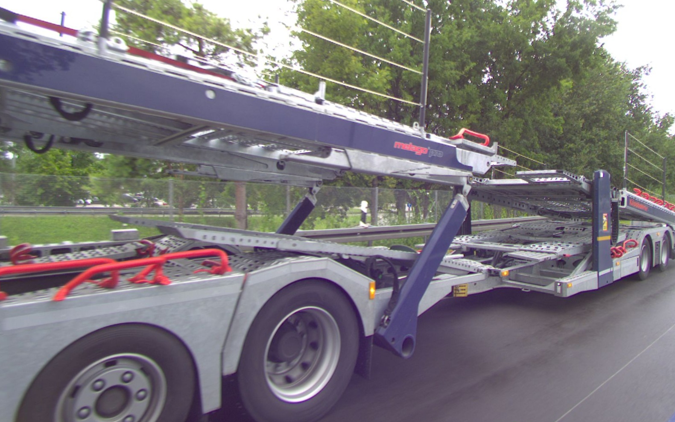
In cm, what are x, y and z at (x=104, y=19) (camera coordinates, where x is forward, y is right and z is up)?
(201, -110, 87)

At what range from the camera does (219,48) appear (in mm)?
2331

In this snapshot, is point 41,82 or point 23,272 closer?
point 41,82

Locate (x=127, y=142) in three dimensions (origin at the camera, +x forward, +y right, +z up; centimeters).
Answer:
(422, -204, 65)

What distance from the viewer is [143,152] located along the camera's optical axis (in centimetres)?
446

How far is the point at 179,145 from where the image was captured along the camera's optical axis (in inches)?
178

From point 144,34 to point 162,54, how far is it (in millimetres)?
120

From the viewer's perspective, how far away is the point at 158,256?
417cm

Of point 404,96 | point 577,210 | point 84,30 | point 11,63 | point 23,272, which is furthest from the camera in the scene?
point 577,210

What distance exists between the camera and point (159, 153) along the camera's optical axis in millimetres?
4487

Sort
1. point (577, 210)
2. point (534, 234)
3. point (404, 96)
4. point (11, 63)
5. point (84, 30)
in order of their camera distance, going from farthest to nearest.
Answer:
1. point (577, 210)
2. point (534, 234)
3. point (404, 96)
4. point (84, 30)
5. point (11, 63)

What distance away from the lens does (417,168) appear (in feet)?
11.1

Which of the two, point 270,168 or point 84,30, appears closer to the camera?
point 84,30

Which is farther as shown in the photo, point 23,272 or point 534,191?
point 534,191

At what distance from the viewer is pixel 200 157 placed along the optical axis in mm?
4827

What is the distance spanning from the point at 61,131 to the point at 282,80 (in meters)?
2.44

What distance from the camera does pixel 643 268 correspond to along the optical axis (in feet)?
23.8

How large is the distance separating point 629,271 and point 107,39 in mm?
7742

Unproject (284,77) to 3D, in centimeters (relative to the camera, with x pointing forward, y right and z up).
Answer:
(275, -34, 84)

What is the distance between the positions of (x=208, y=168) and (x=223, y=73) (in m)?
2.63

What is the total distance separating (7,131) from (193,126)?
8.00 ft

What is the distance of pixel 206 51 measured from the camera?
2314mm

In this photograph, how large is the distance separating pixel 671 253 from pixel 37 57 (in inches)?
421
